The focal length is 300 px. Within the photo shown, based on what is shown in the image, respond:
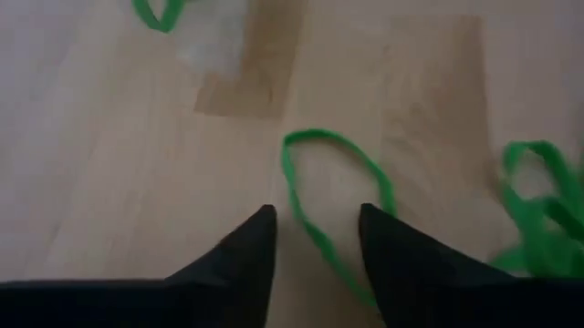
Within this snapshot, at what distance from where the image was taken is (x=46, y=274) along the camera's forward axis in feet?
0.38

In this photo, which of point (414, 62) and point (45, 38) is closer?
point (414, 62)

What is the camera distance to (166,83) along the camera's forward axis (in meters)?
0.15

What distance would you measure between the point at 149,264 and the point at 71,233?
39mm

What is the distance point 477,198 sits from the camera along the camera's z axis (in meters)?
0.11

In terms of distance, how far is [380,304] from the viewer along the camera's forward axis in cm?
8.9

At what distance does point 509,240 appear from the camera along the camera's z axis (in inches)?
4.01

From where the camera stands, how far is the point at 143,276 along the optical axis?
11.0cm

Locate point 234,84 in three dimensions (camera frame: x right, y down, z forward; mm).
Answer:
(-29, -39, 141)

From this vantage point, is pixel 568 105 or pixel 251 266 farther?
pixel 568 105

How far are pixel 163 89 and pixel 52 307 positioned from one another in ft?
0.42

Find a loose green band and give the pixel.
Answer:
[330,197]

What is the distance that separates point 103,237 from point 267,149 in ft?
0.25

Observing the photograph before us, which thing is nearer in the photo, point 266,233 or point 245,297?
point 245,297

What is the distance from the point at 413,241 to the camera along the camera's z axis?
0.08 m

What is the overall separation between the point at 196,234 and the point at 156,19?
126 mm

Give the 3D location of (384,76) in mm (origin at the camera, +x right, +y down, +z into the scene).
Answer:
(41, -41, 133)

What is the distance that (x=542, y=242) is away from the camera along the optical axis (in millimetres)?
101
